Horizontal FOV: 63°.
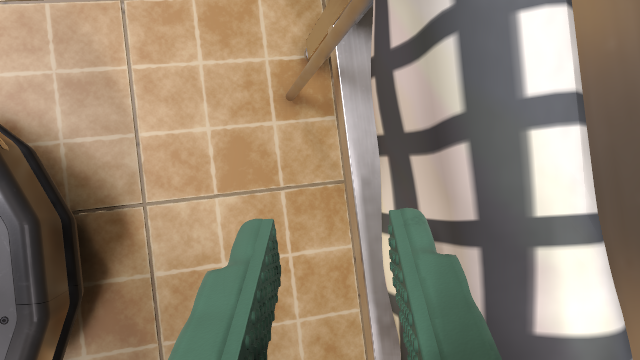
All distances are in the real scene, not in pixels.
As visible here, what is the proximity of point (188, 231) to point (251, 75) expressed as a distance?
0.919ft

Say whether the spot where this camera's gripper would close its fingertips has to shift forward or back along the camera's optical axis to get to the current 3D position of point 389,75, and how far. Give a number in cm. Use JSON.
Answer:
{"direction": "forward", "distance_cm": 3.4}

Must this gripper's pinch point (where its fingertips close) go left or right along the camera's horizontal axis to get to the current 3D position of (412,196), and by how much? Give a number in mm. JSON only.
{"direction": "right", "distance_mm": 31}

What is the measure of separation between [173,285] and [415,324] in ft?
2.578

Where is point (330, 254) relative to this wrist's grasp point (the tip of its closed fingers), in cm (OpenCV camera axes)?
(1.4, 10.8, 73.2)

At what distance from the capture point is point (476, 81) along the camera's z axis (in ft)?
0.485

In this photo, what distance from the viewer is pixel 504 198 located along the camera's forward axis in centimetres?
14.6

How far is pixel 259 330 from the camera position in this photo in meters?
0.122

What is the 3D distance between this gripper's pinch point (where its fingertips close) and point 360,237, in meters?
0.544

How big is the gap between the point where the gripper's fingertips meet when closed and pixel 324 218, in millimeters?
735

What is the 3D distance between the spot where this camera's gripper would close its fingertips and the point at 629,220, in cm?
14.8

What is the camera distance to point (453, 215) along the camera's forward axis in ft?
0.553

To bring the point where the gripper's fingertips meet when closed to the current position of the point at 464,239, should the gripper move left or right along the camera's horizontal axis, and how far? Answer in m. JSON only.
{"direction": "right", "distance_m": 0.041}

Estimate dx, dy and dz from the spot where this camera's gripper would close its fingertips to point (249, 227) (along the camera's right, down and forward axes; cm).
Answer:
(-2.5, -0.5, -0.9)

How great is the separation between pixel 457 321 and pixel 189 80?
2.683 feet

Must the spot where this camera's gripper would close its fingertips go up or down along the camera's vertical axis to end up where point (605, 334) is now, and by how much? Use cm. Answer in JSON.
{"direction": "down", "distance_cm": 2.1}

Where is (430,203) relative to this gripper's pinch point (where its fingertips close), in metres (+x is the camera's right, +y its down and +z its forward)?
(0.036, -0.011, 0.025)

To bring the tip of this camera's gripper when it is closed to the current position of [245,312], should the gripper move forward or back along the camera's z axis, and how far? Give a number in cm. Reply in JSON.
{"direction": "back", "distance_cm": 4.8}

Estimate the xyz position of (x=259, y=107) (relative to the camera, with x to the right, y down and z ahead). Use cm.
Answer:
(-10.2, -12.3, 88.4)

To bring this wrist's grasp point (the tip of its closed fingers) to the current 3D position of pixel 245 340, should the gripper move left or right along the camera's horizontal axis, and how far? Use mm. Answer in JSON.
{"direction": "left", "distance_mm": 20}
